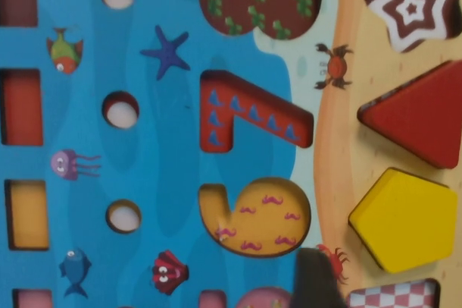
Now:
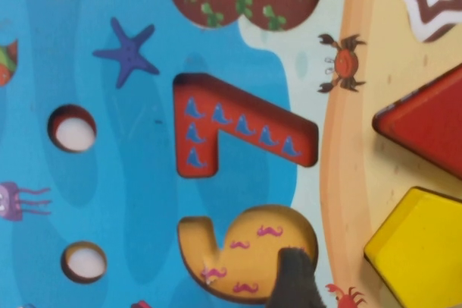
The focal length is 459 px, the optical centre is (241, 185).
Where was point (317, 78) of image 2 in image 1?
[314, 78]
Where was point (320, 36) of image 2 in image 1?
[317, 45]
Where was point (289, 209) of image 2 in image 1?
[288, 182]
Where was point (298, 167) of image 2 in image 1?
[296, 148]
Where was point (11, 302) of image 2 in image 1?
[64, 246]
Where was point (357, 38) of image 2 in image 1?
[346, 47]
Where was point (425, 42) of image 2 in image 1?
[401, 52]
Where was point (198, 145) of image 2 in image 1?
[218, 127]
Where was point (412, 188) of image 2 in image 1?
[388, 168]
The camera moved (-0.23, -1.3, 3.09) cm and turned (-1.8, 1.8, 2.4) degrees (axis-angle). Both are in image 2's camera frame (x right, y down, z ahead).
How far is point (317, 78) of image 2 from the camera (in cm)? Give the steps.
In image 1: (314, 78)
Lens distortion: small
Corrected for the turn = (314, 78) rotated by (1.8, -1.8, -2.4) degrees = (295, 61)
Disparity in x = 295 - 317 = -22 px
Pixels from centre = 295 - 241 = 54 px
Depth = (focal length * move right - pixels from centre * move ahead) / disparity = (459 * (-0.23) - 54 * 3.09) / (-22) = (-105.57 - 166.86) / (-22) = -272.43 / (-22) = 12.4 cm
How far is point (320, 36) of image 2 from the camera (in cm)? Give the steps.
In image 1: (317, 45)
Lens distortion: small
Corrected for the turn = (317, 45) rotated by (1.8, -1.8, -2.4) degrees = (297, 27)
Disparity in x = 297 - 320 = -23 px
Pixels from centre = 297 - 241 = 56 px
Depth = (focal length * move right - pixels from centre * move ahead) / disparity = (459 * (-0.23) - 56 * 3.09) / (-23) = (-105.57 - 173.04) / (-23) = -278.61 / (-23) = 12.1 cm
